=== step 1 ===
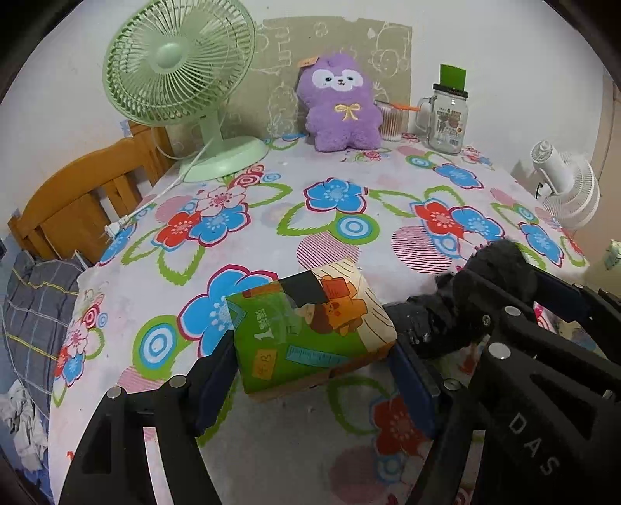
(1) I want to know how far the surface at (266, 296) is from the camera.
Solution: The depth is 11.3 cm.
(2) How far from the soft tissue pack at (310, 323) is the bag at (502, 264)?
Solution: Close to 10.2 cm.
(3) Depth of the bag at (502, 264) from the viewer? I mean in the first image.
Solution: 9.4 cm.
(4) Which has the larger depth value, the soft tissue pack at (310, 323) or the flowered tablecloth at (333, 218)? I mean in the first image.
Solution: Looks like the flowered tablecloth.
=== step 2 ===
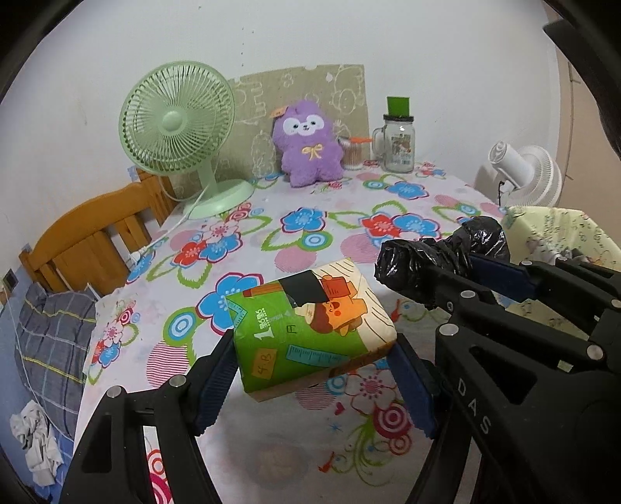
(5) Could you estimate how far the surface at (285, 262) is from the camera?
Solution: I'd estimate 29.9 cm.
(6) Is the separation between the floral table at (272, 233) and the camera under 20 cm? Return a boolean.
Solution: false
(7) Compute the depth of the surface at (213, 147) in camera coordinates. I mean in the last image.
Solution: Somewhere near 36.1 cm.
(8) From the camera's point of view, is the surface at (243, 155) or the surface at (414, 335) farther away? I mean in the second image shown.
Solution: The surface at (243, 155) is farther.
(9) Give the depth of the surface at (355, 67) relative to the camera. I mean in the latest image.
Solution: Around 43.9 cm.
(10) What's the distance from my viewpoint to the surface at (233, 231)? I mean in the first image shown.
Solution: 23.7 cm or so.
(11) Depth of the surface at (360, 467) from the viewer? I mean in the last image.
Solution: It's about 12.1 cm away.
